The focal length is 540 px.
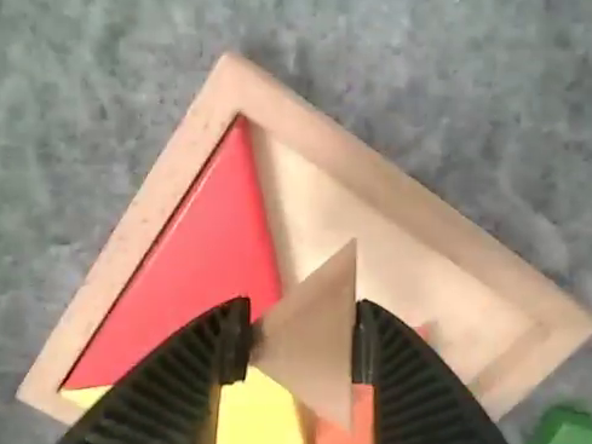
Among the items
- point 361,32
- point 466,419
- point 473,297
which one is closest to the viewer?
point 466,419

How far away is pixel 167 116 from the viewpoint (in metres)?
0.142

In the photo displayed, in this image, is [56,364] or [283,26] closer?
[283,26]

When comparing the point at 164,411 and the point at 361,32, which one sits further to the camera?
the point at 361,32

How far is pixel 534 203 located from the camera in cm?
14.4

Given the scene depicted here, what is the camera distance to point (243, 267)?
146 millimetres

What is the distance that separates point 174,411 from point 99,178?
0.259 feet

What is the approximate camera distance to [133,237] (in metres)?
0.147

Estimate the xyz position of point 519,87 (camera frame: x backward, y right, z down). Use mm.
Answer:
(-134, 55, -33)

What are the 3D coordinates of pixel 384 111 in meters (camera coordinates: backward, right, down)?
(-0.138, 0.022, -0.028)

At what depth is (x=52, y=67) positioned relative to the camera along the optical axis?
0.138 metres

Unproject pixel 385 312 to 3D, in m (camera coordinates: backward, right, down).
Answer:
(-0.120, 0.020, 0.020)

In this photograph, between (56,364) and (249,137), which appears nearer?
(249,137)

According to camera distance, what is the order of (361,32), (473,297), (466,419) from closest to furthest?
(466,419)
(361,32)
(473,297)

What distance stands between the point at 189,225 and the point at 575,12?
106mm

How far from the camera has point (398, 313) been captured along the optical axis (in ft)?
0.519

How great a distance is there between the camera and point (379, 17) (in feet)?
0.425

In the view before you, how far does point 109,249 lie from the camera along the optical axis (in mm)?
150

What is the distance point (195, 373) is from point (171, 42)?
80 mm

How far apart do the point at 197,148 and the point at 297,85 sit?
29mm

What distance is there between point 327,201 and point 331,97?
27mm

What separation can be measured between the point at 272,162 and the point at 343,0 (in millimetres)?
43

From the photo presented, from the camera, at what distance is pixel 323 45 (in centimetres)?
13.3
